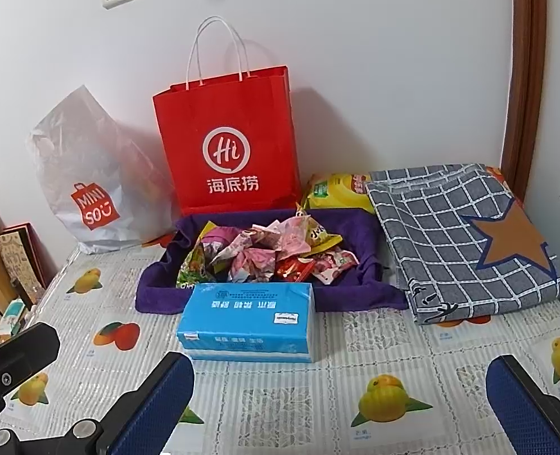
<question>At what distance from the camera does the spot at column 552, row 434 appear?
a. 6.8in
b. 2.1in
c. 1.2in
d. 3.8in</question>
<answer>b. 2.1in</answer>
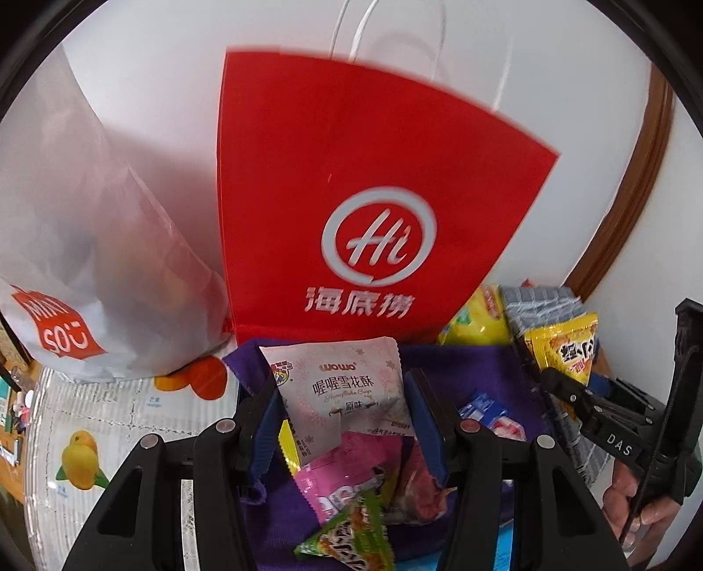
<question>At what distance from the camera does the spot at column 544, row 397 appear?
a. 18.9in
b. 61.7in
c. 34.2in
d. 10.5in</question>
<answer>d. 10.5in</answer>
